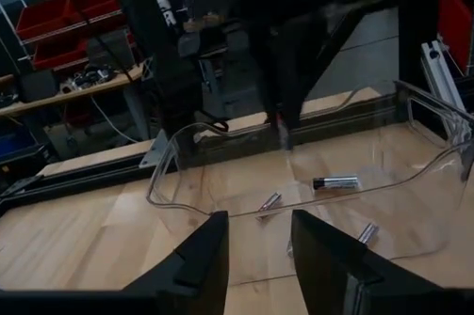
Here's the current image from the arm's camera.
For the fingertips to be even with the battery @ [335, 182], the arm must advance 0.23 m.
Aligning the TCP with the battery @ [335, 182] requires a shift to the right.
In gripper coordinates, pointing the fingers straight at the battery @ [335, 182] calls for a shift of 0.11 m to the right and 0.08 m down.
